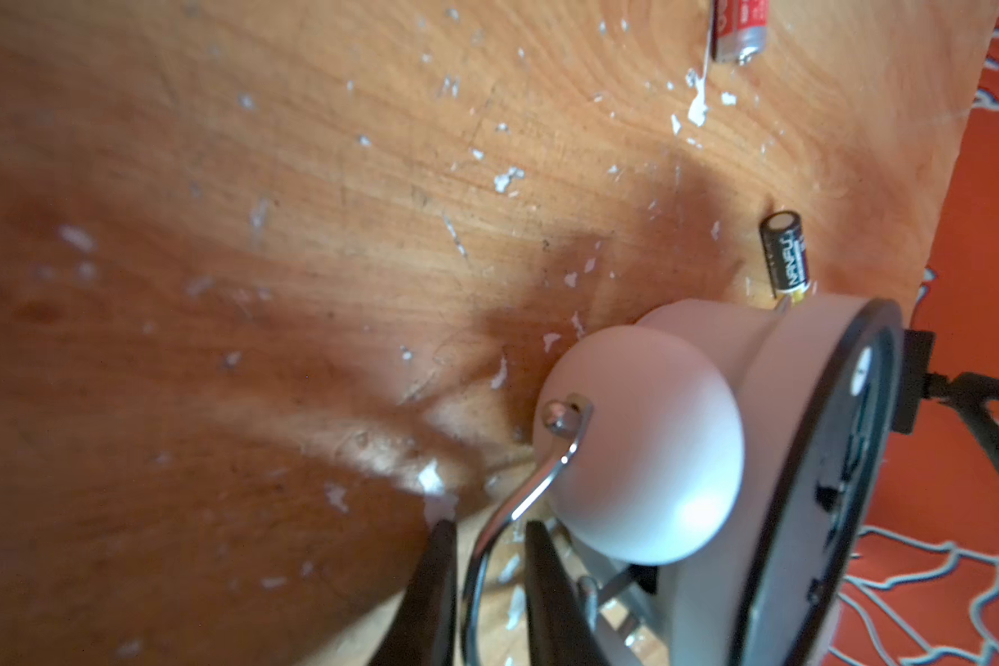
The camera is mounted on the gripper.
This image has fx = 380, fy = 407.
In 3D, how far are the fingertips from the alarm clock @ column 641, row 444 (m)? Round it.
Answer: 0.05 meters
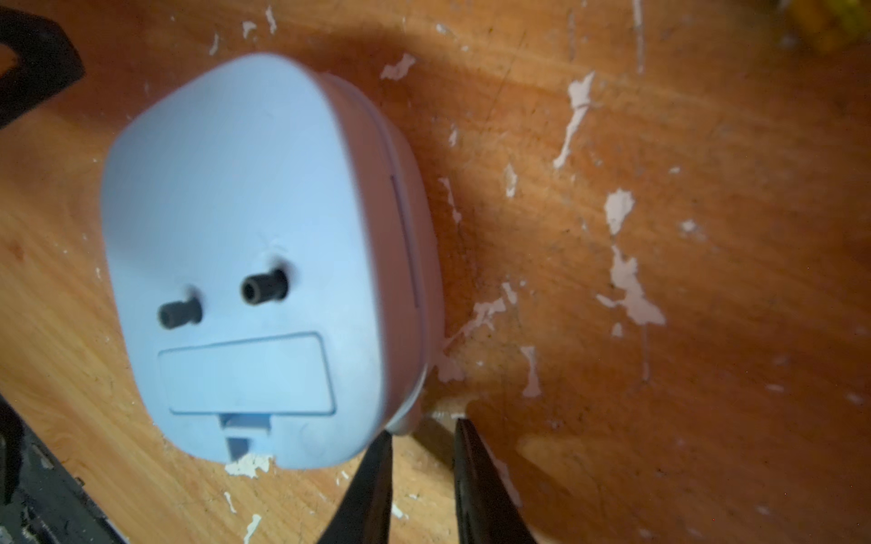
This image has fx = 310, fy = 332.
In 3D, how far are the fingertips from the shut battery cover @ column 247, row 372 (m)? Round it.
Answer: 0.06 meters
